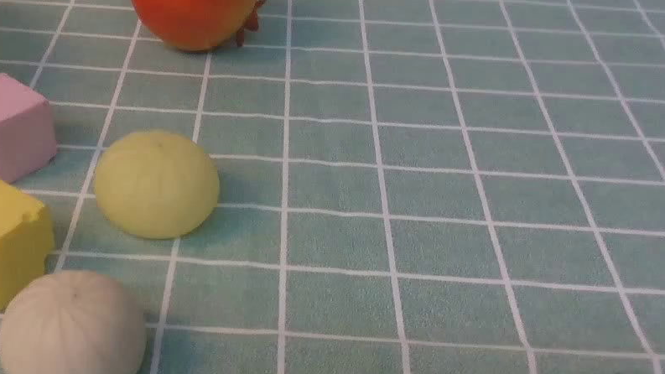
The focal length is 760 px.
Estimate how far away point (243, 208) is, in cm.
36.5
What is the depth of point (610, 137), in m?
0.41
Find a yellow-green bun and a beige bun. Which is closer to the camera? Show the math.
Yellow-green bun: pixel (156, 184), depth ≈ 32.5 cm
Beige bun: pixel (73, 350), depth ≈ 25.6 cm
Comparison: 25.6 < 32.5
Closer: beige bun
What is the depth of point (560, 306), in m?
0.32
